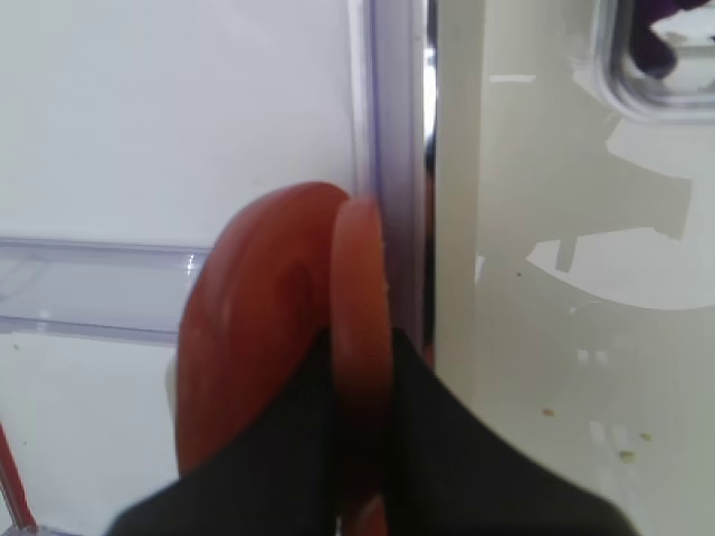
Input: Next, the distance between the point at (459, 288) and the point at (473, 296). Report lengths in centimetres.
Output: 0.4 centimetres
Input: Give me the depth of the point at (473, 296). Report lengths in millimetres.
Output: 150 millimetres
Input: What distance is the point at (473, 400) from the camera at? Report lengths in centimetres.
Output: 16.3 centimetres
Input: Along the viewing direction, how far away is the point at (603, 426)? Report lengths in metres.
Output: 0.155 metres
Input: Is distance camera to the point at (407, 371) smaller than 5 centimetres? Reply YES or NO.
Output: NO
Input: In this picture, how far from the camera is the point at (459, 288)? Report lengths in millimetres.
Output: 151 millimetres
